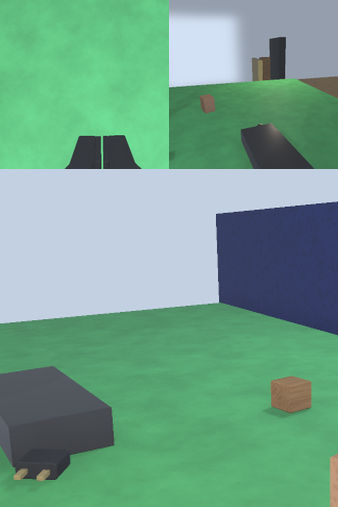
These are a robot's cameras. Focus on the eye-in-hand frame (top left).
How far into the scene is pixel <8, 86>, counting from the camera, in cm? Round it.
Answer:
54 cm.
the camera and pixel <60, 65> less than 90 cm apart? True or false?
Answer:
True.
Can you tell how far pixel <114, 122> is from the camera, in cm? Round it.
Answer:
50 cm.
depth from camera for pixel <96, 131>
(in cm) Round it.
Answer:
49 cm.
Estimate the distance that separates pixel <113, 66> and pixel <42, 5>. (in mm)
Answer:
187 mm.
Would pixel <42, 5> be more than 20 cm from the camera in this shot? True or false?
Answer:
True.
